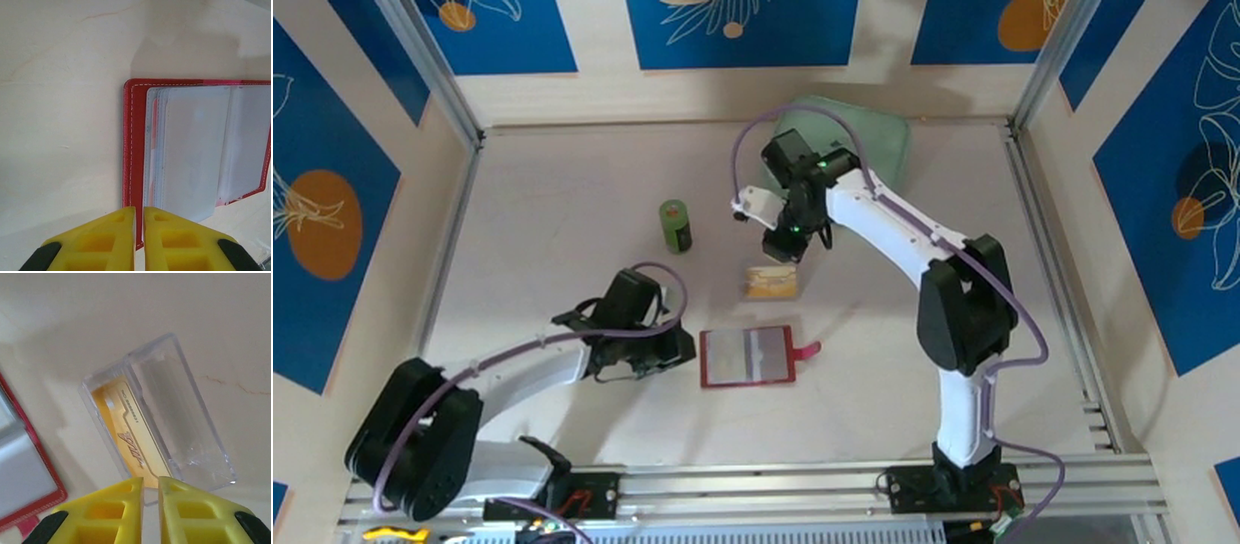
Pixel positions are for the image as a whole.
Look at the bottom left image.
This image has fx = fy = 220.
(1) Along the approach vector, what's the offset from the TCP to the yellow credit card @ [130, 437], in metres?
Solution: Estimated 0.069 m.
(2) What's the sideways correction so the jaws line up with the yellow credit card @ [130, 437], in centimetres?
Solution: My estimate is 1.6 cm left.
